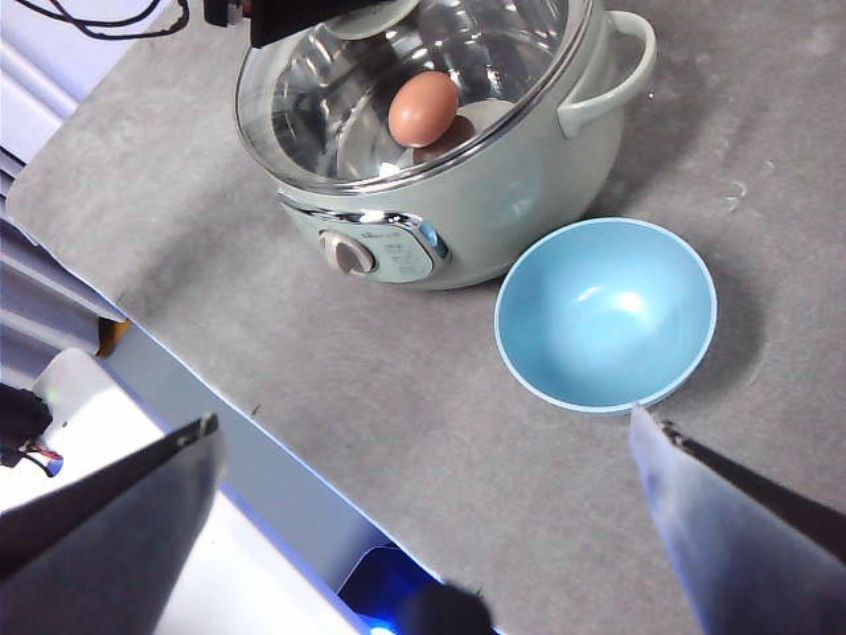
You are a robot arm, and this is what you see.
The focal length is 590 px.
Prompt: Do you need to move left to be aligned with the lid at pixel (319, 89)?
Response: Yep.

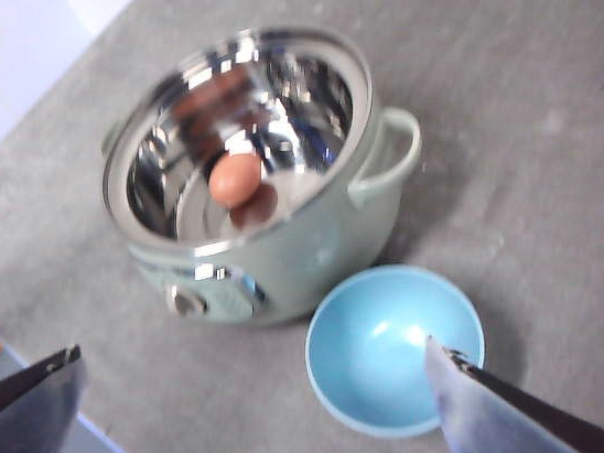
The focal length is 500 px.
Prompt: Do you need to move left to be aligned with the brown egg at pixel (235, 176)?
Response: Yep.

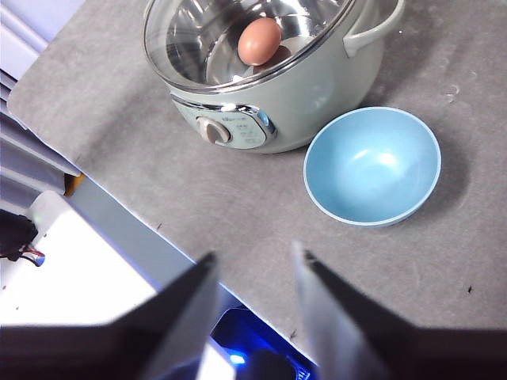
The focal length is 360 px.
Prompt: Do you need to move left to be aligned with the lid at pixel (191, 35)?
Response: Yep.

